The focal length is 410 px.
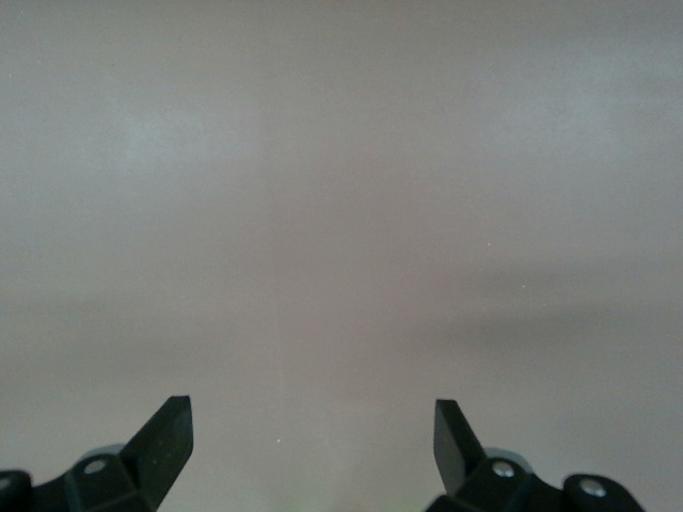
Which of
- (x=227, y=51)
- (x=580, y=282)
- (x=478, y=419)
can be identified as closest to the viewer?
(x=227, y=51)

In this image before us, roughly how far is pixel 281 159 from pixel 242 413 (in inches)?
14.87

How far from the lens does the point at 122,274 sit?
1.910ft

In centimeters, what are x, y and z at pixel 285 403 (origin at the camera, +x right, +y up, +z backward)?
(-8.8, -21.8, -61.5)

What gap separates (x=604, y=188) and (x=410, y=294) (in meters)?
0.302

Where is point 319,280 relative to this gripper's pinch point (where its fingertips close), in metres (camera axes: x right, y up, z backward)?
(-0.024, 0.028, -0.419)

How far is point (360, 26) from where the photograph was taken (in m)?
0.526

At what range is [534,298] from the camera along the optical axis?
586 millimetres

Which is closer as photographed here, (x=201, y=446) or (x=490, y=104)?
(x=490, y=104)

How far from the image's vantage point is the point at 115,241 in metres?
0.574

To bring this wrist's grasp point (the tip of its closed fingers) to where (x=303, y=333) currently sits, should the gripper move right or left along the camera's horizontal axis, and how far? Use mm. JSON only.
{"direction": "left", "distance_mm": 48}

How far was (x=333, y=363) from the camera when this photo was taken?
0.604 m

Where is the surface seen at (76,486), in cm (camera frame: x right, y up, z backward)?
(-6.6, -5.6, -10.1)

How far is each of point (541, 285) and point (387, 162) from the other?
0.279m

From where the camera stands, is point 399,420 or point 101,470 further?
point 399,420

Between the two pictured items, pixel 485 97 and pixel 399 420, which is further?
pixel 399 420

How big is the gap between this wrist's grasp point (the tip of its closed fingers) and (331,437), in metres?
0.509

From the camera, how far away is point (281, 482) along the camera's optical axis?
25.12 inches

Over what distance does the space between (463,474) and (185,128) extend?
1.805 feet

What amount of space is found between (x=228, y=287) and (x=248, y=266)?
0.138ft

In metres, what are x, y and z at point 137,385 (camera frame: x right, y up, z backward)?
(-0.308, -0.191, -0.611)

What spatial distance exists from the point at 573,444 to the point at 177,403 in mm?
677

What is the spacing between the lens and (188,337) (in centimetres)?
59.8

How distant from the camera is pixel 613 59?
532mm

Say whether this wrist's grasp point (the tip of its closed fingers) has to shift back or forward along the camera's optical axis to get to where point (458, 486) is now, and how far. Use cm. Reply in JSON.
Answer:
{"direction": "back", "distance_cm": 4.5}

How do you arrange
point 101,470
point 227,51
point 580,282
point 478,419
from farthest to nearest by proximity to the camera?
point 478,419 > point 580,282 > point 227,51 > point 101,470

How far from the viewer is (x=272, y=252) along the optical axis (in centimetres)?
57.6
